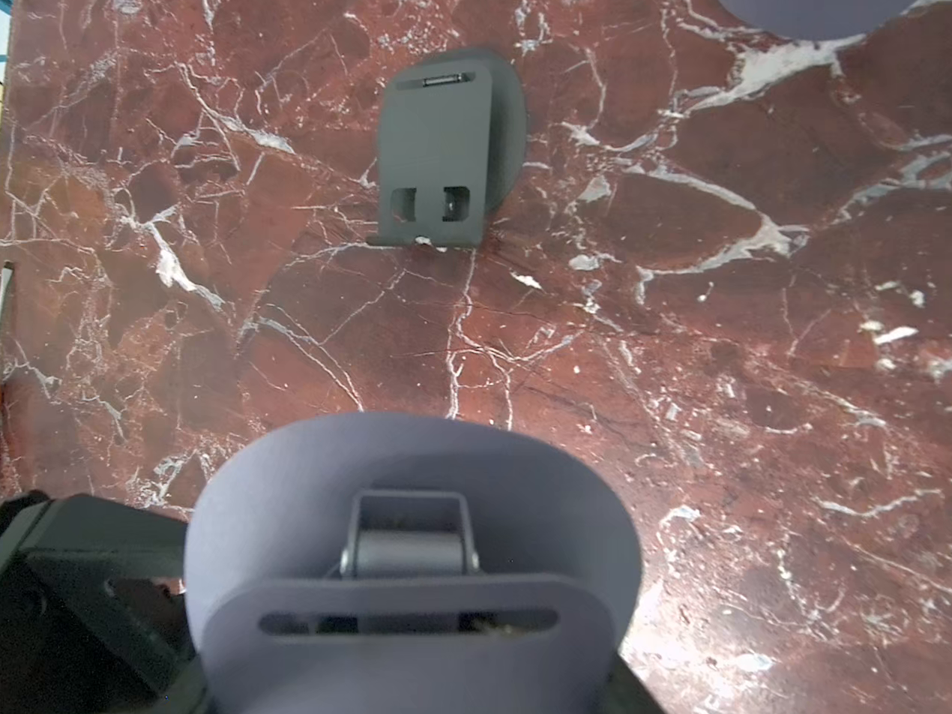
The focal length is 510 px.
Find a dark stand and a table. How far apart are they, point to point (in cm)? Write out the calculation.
Dark stand: at (441, 157), depth ≈ 25.0 cm
Table: at (710, 382), depth ≈ 22.2 cm
Gap across the image ≈ 15.5 cm
Depth gap = 25.0 − 22.2 = 2.8 cm
Straight-line distance = √(gap across the image² + depth gap²) = √(15.5² + 2.8²) = 15.8 cm
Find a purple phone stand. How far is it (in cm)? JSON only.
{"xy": [410, 617], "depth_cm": 7.2}
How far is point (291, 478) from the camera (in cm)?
8.1
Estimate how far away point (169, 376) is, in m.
0.36
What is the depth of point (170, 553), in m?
0.13
